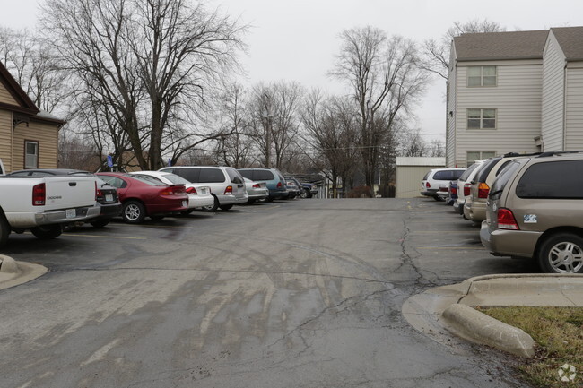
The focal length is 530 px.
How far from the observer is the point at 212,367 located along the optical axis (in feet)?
13.9

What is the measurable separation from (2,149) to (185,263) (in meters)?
17.0

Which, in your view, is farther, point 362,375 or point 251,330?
point 251,330

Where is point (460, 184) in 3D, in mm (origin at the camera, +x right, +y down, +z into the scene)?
(4261, -249, 13406)

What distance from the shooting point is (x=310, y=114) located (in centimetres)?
6600

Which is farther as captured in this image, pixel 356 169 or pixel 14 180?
pixel 356 169

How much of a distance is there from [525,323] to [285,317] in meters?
2.38

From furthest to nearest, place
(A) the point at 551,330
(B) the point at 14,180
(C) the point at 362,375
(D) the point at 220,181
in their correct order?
(D) the point at 220,181, (B) the point at 14,180, (A) the point at 551,330, (C) the point at 362,375

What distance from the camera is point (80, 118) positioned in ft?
113

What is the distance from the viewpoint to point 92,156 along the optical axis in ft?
170

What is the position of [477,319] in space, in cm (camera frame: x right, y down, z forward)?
(182, 123, 520)

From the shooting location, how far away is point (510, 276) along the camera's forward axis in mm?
6703

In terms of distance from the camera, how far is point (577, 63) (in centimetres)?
2380

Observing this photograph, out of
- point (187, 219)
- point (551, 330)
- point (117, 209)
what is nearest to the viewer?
point (551, 330)

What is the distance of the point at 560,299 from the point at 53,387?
205 inches

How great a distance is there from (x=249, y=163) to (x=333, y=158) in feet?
39.2

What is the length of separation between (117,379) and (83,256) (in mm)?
6175

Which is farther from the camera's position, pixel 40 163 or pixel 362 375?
pixel 40 163

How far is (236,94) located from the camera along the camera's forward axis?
218 feet

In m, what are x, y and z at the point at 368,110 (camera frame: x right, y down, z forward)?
(8.76, -9.53, 60.78)

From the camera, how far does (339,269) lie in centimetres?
848

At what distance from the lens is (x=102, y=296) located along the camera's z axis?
6668 mm

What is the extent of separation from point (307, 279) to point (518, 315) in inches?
123
